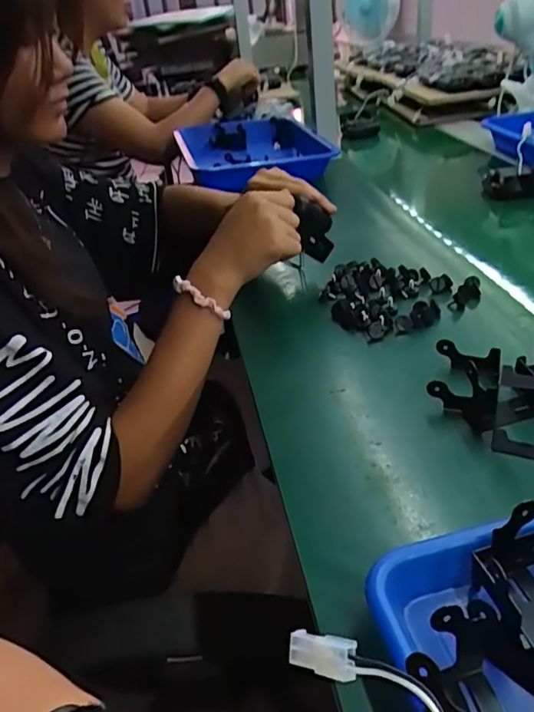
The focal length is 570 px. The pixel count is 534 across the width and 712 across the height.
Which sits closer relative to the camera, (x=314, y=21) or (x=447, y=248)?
(x=447, y=248)

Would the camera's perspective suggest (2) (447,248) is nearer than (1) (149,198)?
Yes

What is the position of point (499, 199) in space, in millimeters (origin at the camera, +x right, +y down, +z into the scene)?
(356, -238, 873)

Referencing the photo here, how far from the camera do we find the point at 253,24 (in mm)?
1802

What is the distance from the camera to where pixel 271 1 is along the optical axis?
2.15 meters

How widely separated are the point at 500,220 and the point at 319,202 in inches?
16.42

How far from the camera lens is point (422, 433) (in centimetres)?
45.6

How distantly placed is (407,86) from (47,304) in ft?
3.28

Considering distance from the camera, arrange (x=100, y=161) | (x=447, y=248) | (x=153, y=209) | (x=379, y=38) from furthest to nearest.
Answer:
(x=379, y=38)
(x=100, y=161)
(x=153, y=209)
(x=447, y=248)

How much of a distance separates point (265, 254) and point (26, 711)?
1.351 feet

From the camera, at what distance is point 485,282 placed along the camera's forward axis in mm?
620

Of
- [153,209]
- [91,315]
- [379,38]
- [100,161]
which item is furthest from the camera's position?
[379,38]

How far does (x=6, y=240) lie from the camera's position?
24.14 inches

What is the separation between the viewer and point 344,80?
164.8 cm

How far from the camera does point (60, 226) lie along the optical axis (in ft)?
2.67

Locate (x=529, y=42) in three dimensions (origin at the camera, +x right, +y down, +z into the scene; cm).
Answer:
(48.7, -58.1, 105.9)

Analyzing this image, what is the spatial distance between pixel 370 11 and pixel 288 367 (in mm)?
1582

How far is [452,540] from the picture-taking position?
326mm

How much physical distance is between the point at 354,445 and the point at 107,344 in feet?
1.23

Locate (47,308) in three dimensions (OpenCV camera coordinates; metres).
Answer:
(-0.234, -0.051, 0.609)

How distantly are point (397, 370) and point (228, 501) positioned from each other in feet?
0.92

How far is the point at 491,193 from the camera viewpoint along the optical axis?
0.87 meters

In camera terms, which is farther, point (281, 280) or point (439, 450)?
point (281, 280)
